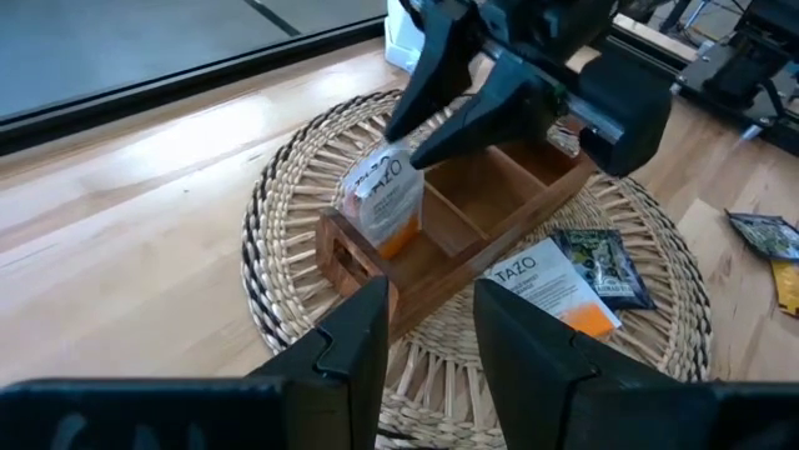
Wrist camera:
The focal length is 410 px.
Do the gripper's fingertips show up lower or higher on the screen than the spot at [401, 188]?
Lower
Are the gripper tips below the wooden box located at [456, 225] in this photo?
Yes
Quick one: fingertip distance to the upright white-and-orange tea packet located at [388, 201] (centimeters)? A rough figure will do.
About 15 centimeters
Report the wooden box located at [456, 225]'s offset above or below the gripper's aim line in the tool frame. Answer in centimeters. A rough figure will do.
Down by 4 centimeters
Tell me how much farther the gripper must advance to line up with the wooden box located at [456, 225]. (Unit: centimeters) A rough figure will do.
About 16 centimeters
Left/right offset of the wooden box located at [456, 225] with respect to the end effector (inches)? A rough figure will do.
1 inch to the right
